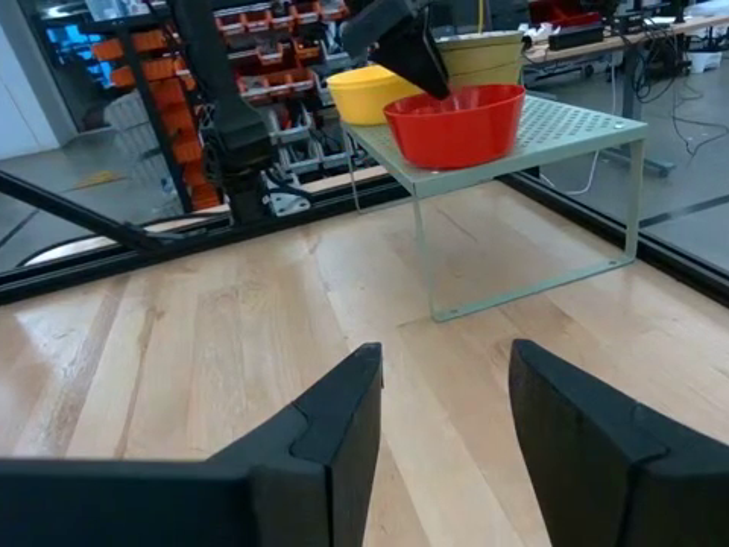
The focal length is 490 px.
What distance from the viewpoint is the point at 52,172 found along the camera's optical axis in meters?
4.032

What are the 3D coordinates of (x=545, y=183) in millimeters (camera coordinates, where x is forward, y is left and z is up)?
(660, -250, 124)

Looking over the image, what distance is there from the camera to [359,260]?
588 mm

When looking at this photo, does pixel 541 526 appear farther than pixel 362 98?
No

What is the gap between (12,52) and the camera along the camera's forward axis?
4335 mm

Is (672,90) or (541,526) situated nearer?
(541,526)

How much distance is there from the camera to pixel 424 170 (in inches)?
16.00

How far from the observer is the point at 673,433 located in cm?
6.1

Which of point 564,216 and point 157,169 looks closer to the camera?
point 564,216

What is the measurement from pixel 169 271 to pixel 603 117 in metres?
0.547

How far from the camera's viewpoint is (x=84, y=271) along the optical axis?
26.51 inches

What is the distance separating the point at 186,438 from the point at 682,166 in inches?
125.13

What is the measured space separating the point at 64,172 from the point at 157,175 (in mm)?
1735

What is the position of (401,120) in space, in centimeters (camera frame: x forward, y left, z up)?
(39.2, -3.0, 12.2)

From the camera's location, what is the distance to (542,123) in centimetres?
47.1

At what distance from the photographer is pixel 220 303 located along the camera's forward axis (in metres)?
0.561

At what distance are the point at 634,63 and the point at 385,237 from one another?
8.909 feet

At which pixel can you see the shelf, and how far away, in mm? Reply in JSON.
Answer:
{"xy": [574, 128], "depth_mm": 437}
